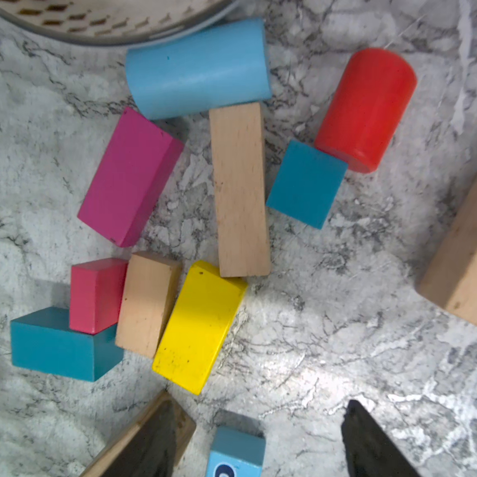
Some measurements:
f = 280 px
In this image, is the short yellow block seen at (198,326) less than 4 centimetres from the tips of the fingers? (Y/N)
N.
